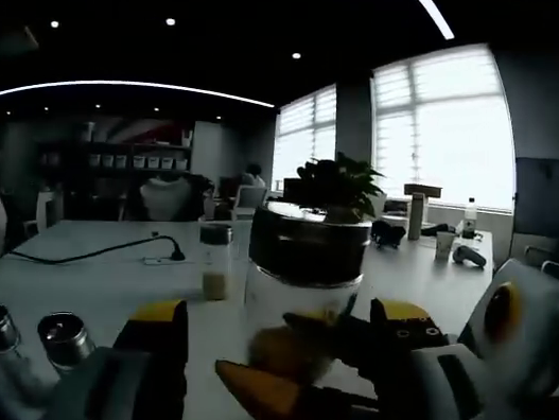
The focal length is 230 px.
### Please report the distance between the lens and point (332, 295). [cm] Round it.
Somewhere near 8 centimetres.

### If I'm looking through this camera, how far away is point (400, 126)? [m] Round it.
It's about 2.20 metres away.

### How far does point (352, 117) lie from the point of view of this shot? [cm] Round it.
Maybe 270 centimetres.

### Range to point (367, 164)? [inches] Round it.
Point (367, 164) sits about 35 inches away.

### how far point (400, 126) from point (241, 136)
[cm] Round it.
Straight line: 403 centimetres.

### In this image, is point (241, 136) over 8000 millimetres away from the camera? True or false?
False.

